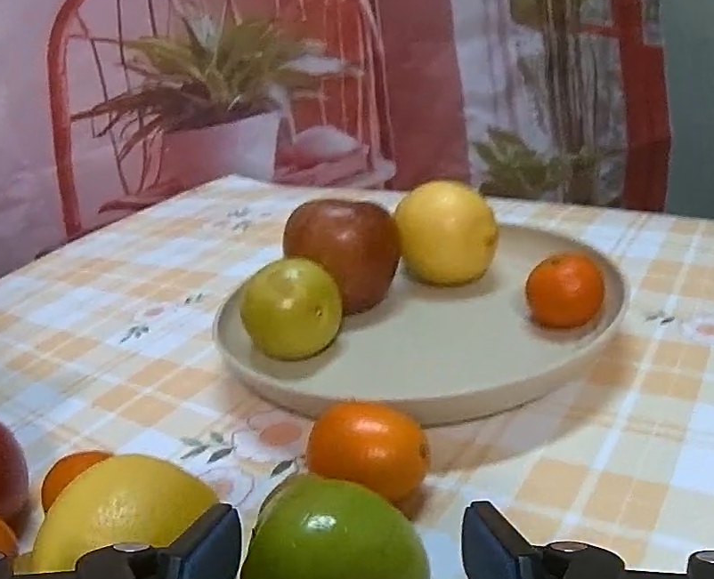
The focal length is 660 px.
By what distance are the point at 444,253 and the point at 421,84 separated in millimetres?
570

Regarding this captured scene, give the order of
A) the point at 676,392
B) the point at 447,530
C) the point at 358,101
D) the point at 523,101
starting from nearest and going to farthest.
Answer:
the point at 447,530
the point at 676,392
the point at 358,101
the point at 523,101

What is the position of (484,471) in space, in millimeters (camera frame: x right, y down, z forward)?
(46, 64, 227)

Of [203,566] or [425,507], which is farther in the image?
[425,507]

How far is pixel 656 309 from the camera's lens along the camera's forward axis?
323 millimetres

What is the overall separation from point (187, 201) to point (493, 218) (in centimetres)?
41.9

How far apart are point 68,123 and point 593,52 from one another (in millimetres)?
739

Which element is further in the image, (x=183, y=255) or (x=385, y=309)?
(x=183, y=255)

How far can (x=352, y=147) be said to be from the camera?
2.798 ft

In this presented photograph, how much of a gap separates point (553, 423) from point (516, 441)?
0.018 m

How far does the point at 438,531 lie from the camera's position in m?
0.203

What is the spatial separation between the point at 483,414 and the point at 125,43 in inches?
25.65

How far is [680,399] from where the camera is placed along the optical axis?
247 millimetres

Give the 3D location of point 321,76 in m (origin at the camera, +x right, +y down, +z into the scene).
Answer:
(-0.043, -0.268, 0.806)

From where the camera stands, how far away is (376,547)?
13.0cm

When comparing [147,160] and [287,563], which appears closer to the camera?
[287,563]

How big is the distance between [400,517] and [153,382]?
0.710ft

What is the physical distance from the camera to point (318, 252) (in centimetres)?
32.9

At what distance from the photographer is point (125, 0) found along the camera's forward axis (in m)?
0.687

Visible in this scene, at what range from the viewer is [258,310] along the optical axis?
0.300 metres

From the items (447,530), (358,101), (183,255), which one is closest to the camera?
(447,530)

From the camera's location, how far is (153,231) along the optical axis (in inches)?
23.36

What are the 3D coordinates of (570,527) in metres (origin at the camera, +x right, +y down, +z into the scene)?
(0.069, 0.075, 0.195)
